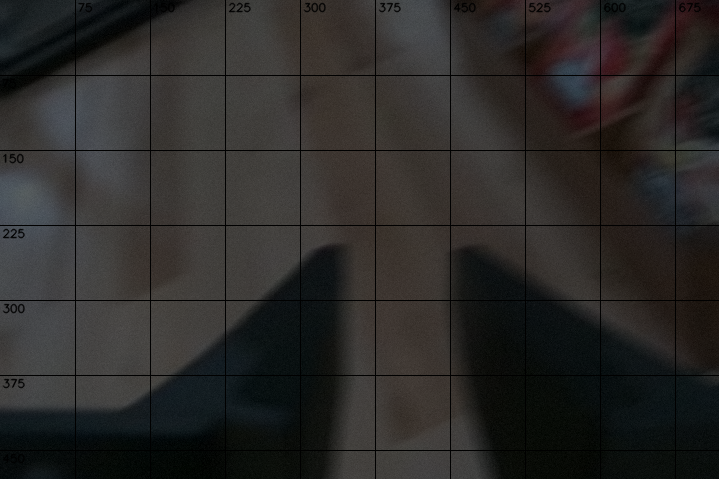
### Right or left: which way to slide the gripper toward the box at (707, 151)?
Right.

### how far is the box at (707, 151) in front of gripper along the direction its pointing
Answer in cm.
11.4 cm.

